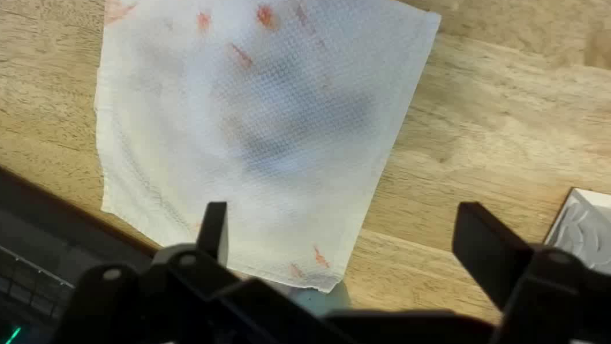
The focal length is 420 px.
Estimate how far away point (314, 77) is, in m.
0.36
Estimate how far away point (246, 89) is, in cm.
37.4
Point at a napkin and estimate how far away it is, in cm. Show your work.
Pixel: (264, 59)
Endpoints: (98, 72), (387, 156)
Apparent size = √((387 - 98)² + (156 - 72)²) = 301 px
Real size ≈ 27.9 cm
Distance from the camera = focal length · real size / apparent size = 420 · 27.9 / 301 = 38.9 cm
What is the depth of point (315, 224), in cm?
42.0
